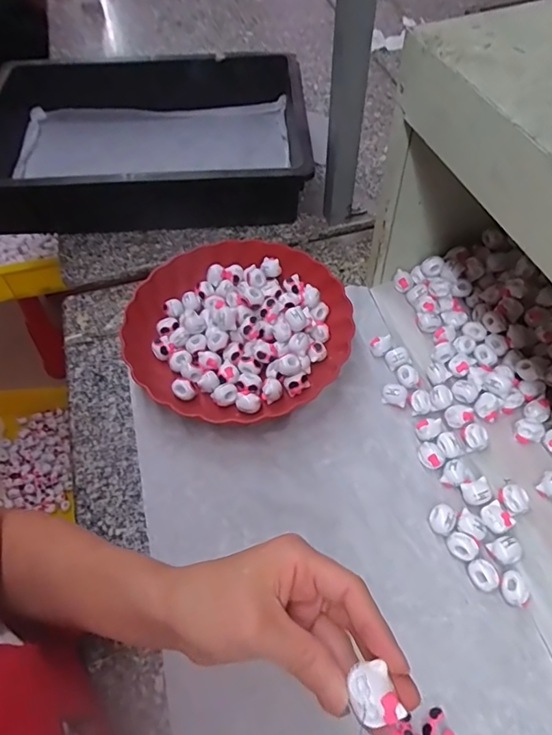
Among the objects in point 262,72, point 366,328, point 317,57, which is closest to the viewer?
point 366,328

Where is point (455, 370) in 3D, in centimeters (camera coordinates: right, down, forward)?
(18.6, 0.3, 50.4)

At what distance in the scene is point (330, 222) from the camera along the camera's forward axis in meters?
0.666

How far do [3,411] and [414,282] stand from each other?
1084 mm

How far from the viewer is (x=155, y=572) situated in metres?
0.284

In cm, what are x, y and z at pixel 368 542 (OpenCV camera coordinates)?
(8.3, 15.7, 43.8)

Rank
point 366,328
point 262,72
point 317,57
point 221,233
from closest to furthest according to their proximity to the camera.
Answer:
point 366,328 < point 221,233 < point 262,72 < point 317,57

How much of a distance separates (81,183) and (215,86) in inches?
12.65

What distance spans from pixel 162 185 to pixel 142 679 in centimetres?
51.0

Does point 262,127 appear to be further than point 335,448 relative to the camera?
Yes

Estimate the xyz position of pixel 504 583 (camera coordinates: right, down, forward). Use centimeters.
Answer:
(19.1, 18.0, 40.8)

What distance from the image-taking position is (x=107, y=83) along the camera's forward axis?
77.7cm

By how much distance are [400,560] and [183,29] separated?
1.134 m

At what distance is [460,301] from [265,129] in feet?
1.402

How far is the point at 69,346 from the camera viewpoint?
569 mm

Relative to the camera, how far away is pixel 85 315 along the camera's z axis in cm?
59.9

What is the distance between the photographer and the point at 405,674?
229 mm

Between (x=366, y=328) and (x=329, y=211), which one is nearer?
(x=366, y=328)

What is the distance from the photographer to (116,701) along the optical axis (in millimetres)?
380

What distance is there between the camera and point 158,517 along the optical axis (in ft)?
1.491

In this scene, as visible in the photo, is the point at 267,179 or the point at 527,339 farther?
the point at 267,179

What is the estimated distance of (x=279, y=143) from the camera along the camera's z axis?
72.9 centimetres

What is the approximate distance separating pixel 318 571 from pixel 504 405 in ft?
1.011
